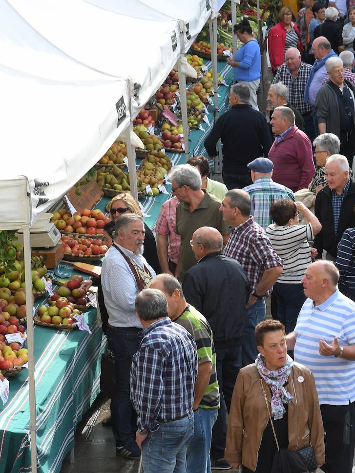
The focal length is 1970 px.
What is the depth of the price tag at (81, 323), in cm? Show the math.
Edges: (80, 313), (89, 334)
Real size ≈ 15.7 cm
Size in pixels = √((89 − 80)² + (334 − 313)²) = 23 px
Distance = focal length × real size / size in pixels = 1970 × 15.7 / 23 = 1344.7 cm
